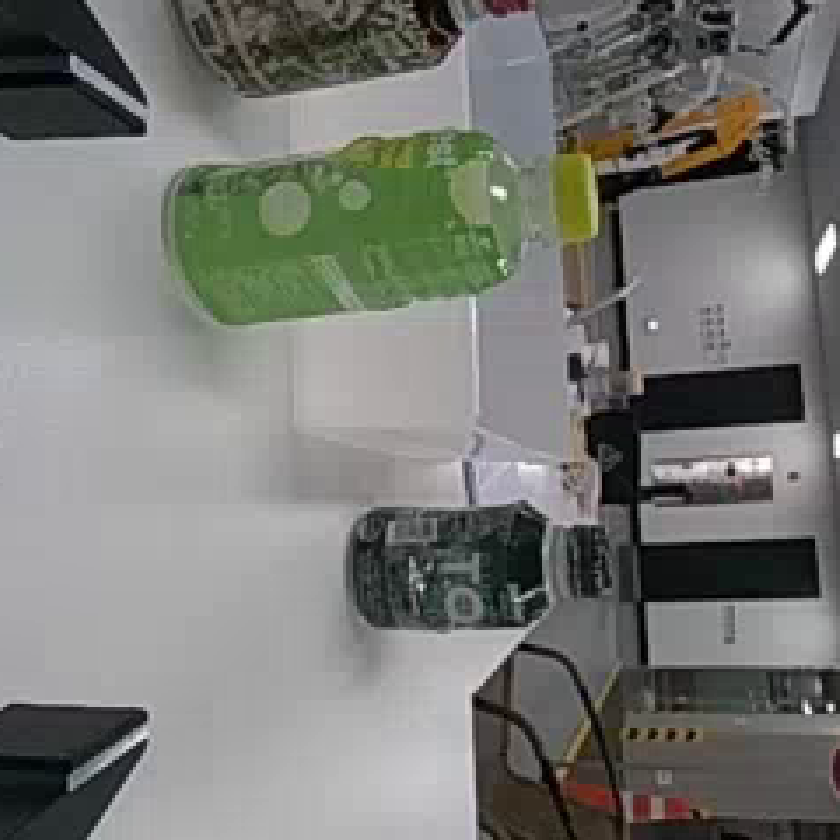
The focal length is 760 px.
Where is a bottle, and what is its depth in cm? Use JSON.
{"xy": [390, 222], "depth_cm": 25.4}
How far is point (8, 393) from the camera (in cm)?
20.4
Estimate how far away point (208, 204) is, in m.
0.268
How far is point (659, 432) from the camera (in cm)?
969.4
